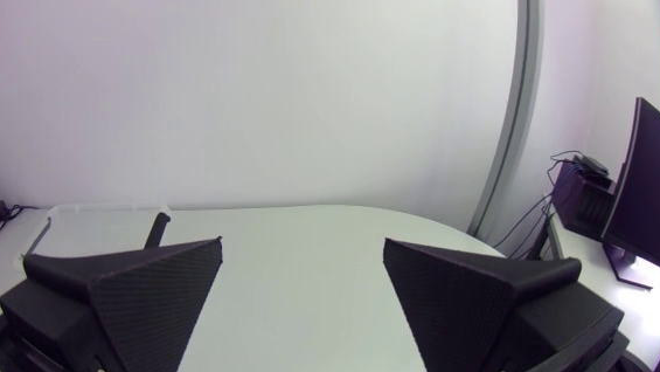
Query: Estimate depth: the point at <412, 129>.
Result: ~27.7 inches
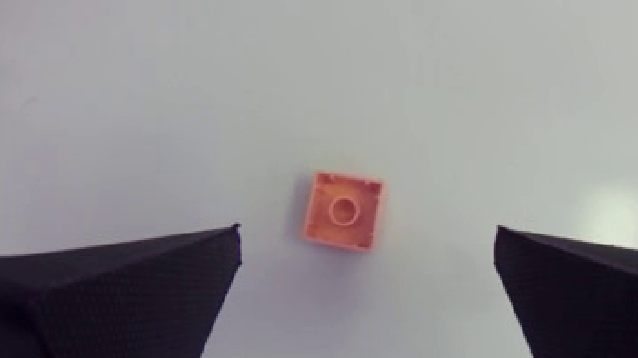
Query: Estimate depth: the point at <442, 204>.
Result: ~7.5 inches
